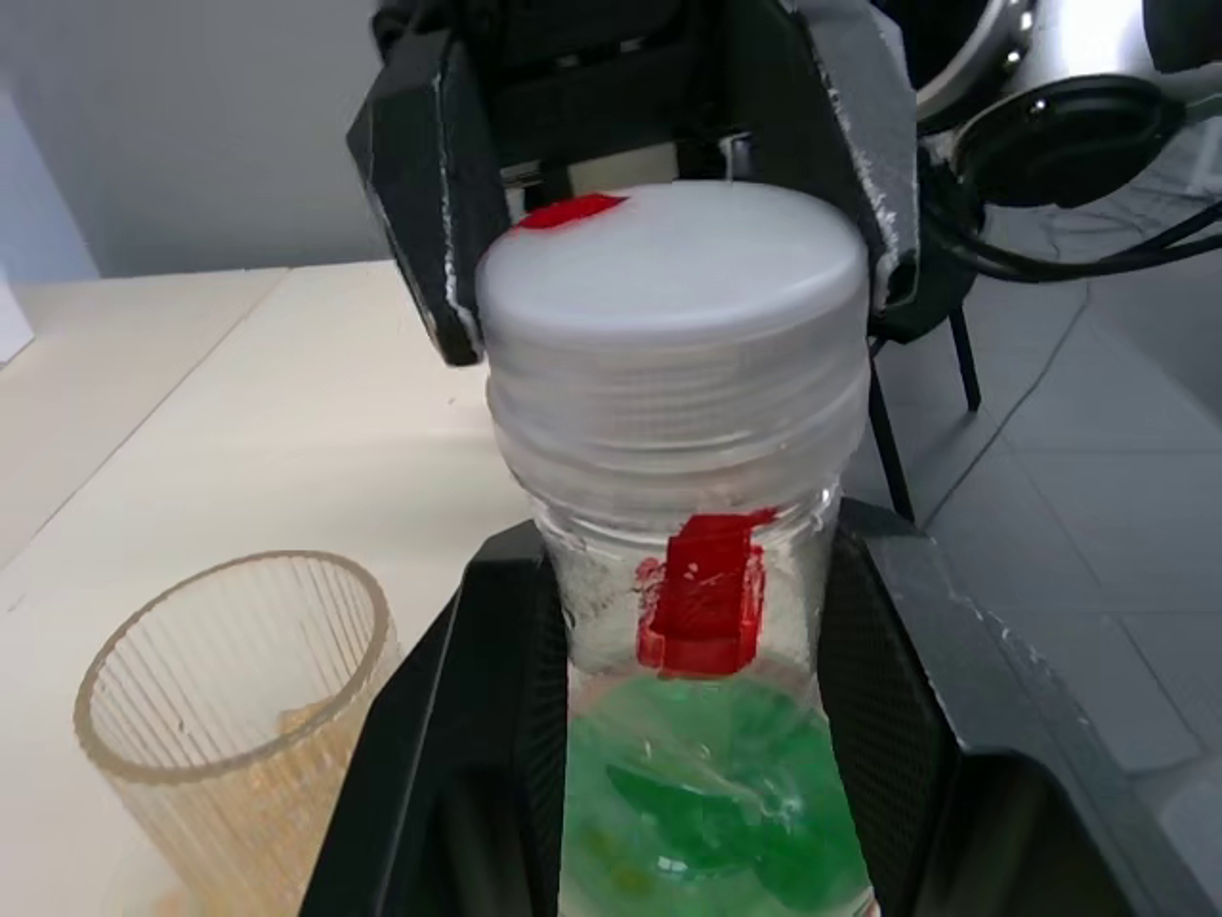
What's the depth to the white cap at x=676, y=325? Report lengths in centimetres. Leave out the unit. 5.7
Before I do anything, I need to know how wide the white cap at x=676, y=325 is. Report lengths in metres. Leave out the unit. 0.034
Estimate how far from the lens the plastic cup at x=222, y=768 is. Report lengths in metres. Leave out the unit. 0.152
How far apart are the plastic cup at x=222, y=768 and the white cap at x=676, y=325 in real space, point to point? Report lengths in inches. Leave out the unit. 5.7
